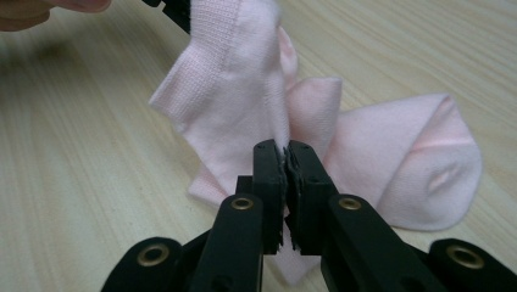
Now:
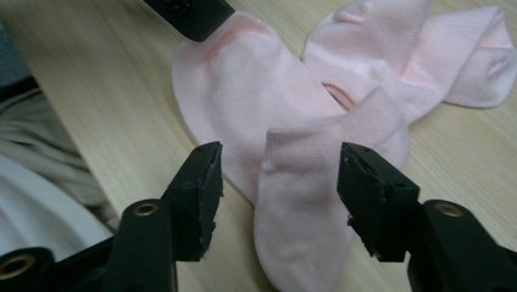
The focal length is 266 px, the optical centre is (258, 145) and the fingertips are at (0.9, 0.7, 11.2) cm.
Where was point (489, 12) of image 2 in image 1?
[431, 103]
